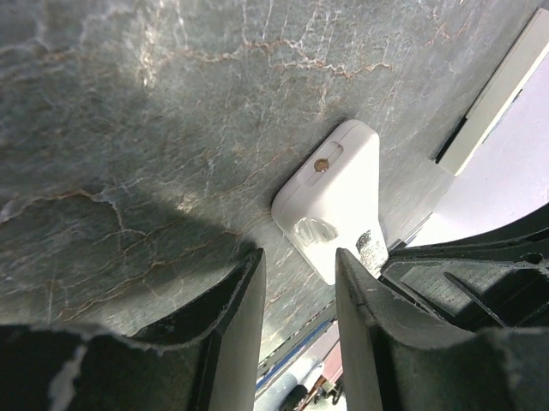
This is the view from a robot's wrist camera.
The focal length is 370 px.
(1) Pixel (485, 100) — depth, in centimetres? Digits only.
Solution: 31.6
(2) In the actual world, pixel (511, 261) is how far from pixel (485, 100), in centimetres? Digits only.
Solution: 18.6
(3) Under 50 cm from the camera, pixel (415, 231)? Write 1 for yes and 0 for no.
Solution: 0
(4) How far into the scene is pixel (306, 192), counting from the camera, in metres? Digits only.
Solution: 0.127
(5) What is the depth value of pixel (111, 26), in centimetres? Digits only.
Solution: 5.5
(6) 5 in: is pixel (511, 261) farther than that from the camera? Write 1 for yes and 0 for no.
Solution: 1
